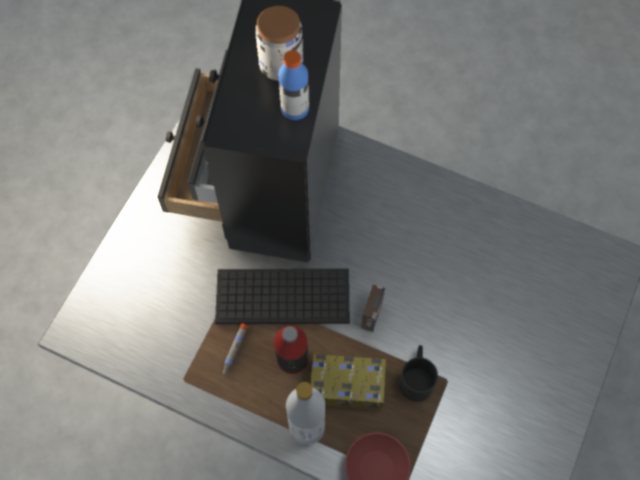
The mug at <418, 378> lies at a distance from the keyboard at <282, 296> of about 0.35 metres.
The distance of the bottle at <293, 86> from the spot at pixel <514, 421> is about 0.87 metres.
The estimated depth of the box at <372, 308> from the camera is 1.89 metres.
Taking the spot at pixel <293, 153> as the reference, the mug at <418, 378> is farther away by 0.30 metres.
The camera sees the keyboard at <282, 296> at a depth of 1.98 metres.
